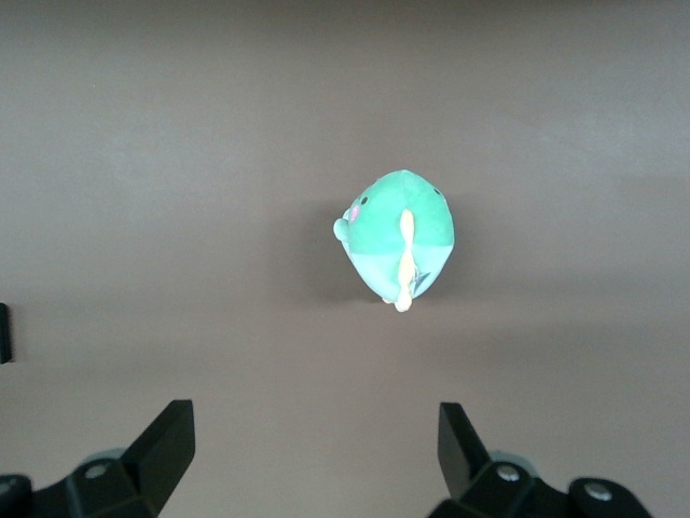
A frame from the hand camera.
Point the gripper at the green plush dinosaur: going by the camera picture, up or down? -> up
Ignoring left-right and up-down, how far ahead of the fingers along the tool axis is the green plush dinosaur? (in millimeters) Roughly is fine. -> 213 mm
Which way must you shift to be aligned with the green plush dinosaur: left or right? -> right
